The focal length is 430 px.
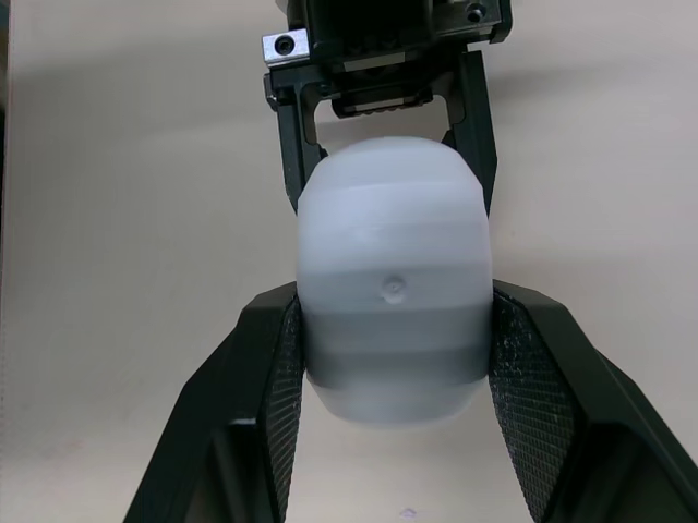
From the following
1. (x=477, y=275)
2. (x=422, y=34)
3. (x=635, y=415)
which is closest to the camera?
(x=635, y=415)

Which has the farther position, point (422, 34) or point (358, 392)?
point (422, 34)

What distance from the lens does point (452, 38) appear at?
0.13 meters

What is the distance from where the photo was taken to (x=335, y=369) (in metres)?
0.09

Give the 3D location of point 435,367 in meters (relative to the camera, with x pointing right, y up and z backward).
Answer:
(0.016, -0.020, -0.083)

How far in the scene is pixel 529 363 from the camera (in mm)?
70

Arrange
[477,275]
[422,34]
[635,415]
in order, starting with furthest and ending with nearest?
1. [422,34]
2. [477,275]
3. [635,415]

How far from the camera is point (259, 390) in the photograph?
62 mm

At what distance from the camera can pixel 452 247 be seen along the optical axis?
8.0 centimetres

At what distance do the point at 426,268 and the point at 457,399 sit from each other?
0.097 ft

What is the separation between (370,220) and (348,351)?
26mm

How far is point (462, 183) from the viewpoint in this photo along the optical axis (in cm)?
8.5

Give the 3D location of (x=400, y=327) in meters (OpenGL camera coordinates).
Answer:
(0.009, -0.012, -0.081)

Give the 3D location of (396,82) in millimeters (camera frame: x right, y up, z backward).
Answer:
(16, 64, -152)

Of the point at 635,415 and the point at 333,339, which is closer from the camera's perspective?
the point at 635,415

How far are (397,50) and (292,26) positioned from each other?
0.122 ft

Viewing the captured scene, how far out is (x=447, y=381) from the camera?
0.276ft

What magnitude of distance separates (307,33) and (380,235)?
8.1cm

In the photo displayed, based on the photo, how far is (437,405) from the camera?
8.6 centimetres

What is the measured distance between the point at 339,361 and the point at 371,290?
17 millimetres

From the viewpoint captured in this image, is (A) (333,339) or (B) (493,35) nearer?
(A) (333,339)

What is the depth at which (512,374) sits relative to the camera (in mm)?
78
